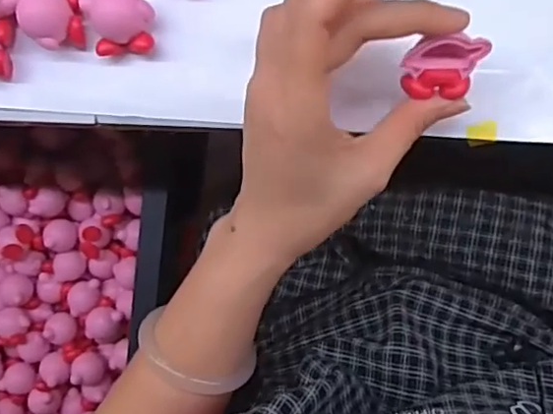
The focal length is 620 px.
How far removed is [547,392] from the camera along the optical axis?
12.30 inches

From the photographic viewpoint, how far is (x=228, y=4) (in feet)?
1.14

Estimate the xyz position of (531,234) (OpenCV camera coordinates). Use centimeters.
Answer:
(16.3, 1.8, 39.0)

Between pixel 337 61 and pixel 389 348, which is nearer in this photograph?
pixel 337 61

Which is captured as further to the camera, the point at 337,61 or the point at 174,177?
the point at 174,177

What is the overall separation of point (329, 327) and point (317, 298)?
0.05 metres

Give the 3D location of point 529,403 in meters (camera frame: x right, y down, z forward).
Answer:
(0.126, 0.098, 0.301)

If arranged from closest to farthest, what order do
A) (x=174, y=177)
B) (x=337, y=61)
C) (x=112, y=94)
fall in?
(x=337, y=61) → (x=112, y=94) → (x=174, y=177)

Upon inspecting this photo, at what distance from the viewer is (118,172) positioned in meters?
0.56

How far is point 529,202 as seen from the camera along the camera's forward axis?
1.313 ft

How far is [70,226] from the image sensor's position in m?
0.56

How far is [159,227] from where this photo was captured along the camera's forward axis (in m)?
0.50

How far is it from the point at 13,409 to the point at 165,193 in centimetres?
26.4

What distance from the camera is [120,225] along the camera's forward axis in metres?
0.56

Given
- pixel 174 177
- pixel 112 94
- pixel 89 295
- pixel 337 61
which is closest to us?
pixel 337 61

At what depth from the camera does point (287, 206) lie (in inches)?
11.10

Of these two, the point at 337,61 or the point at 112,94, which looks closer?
the point at 337,61

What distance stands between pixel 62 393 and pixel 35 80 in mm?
331

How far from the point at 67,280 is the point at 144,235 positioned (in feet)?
0.37

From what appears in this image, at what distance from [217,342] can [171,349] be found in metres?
0.03

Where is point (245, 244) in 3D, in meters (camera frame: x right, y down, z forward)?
(-0.015, 0.018, 0.298)

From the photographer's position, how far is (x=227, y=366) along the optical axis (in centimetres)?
33.8

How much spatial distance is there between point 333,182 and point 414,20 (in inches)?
3.05
